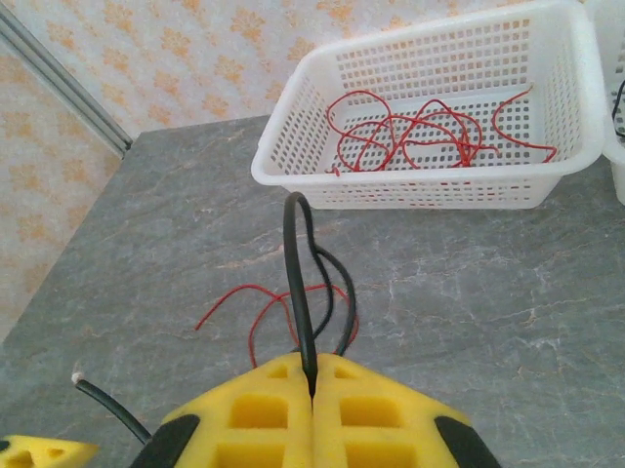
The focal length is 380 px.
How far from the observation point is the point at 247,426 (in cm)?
7.1

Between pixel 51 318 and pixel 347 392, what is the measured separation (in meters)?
0.675

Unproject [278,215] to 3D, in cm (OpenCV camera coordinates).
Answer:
(-5.3, -2.1, 54.2)

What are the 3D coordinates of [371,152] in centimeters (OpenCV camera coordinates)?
(7.7, -11.0, 53.6)

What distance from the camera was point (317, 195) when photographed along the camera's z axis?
0.464 meters

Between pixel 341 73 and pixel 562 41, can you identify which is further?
pixel 341 73

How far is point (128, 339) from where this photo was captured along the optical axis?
1.675ft

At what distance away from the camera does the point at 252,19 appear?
0.553m

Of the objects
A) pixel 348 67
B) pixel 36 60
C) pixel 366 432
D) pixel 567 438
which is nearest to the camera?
pixel 366 432

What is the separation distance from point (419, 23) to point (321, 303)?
0.385 metres

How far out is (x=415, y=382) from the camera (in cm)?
35.8

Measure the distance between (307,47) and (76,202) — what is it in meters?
0.568

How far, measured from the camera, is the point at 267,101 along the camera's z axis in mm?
675

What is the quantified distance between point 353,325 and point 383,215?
14.7cm

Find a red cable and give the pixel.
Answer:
[248,286]

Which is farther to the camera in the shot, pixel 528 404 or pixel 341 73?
pixel 341 73

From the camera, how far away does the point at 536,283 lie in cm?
36.9

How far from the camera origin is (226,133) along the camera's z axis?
2.339 ft

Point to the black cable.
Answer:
(298, 278)
